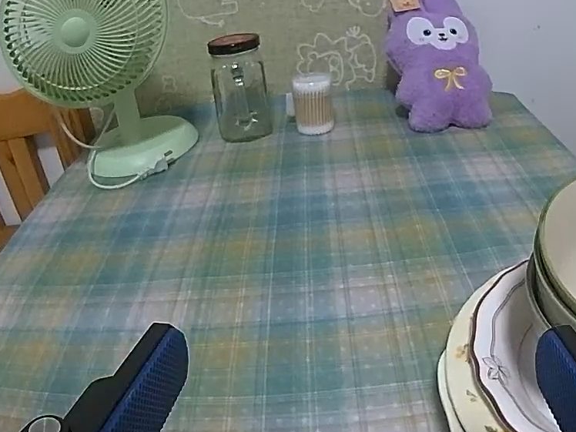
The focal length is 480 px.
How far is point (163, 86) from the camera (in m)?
0.721
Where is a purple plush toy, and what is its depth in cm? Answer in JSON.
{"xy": [430, 45], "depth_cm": 61.9}
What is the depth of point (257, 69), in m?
0.600
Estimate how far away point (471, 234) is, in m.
0.433
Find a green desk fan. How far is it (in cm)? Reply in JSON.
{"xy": [83, 11], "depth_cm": 42.5}
